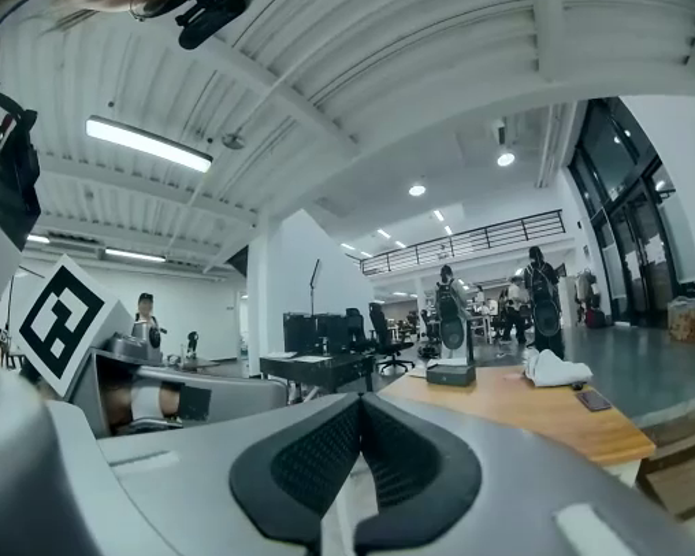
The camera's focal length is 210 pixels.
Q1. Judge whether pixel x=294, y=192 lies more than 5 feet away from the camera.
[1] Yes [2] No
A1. 1

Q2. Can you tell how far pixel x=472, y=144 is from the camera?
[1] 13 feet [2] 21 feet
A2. 1

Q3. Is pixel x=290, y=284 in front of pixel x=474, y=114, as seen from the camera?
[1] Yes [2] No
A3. 2

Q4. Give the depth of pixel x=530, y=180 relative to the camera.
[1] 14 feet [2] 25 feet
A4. 1

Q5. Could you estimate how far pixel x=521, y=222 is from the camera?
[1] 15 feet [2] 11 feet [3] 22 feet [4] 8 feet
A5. 1

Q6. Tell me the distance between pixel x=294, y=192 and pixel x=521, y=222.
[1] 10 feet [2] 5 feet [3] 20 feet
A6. 3

